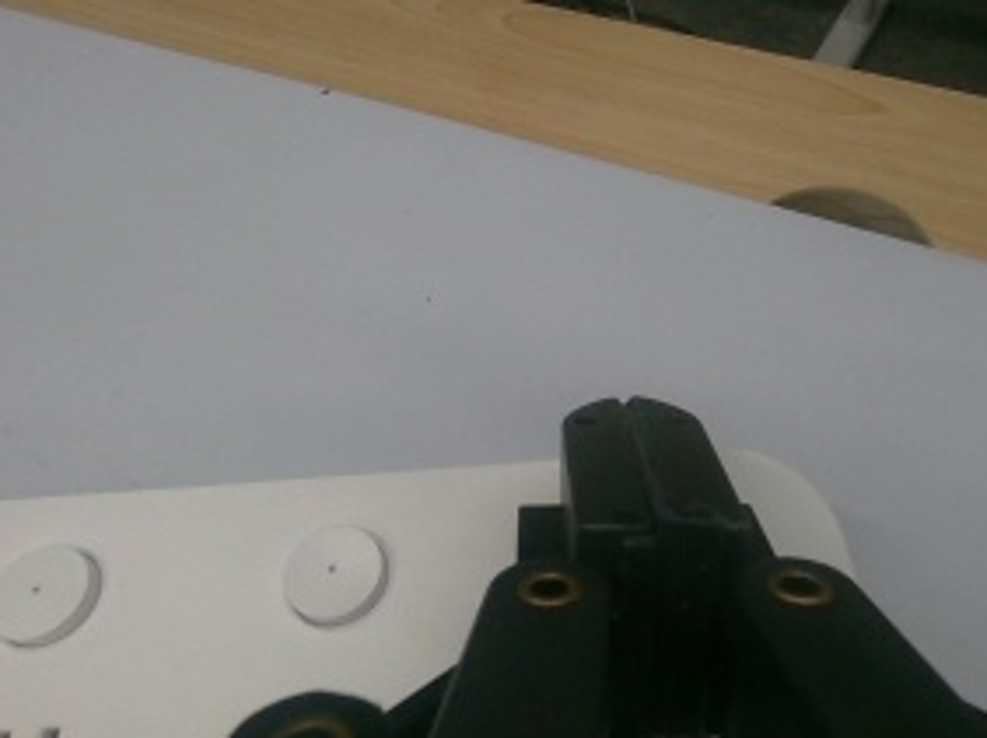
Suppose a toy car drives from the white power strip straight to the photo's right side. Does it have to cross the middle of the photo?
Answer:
yes
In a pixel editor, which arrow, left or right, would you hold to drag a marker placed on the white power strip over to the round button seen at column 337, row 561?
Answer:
right
